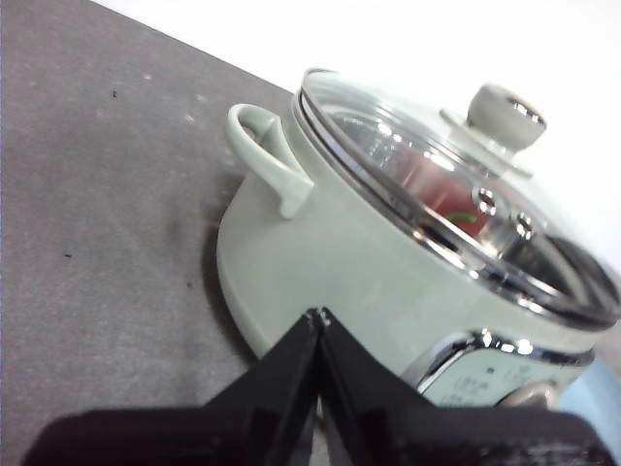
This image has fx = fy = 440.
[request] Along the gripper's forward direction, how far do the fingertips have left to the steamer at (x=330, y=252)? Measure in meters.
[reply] 0.080 m
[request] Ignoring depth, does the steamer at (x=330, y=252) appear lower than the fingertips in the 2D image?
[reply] no
